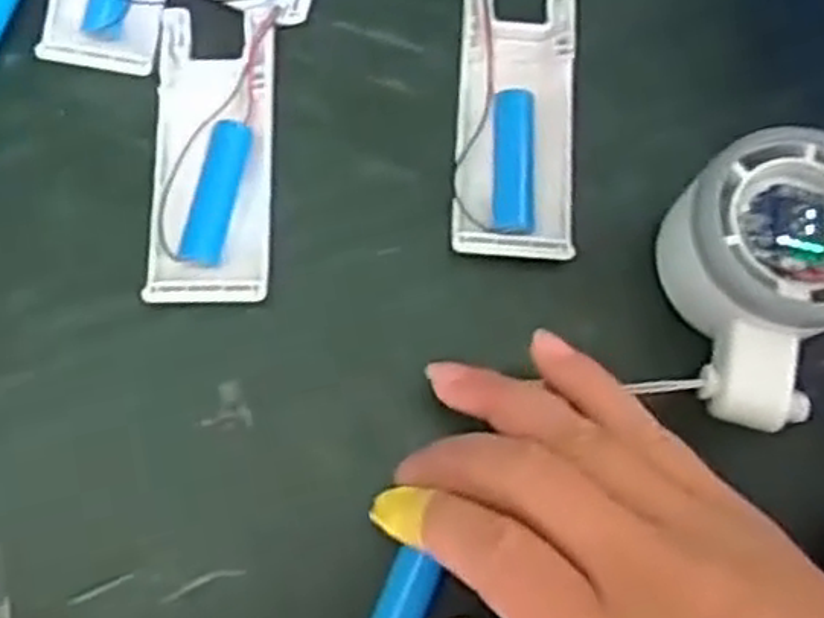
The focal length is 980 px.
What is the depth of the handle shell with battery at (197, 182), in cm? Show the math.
Edges: (186, 8), (176, 305)
True size ≈ 10.2 cm
Size in pixels = √((186 − 176)² + (305 − 8)²) = 297 px
Distance from the camera = focal length × true size ÷ size in pixels = 980 × 10.2 ÷ 297 = 33.7 cm
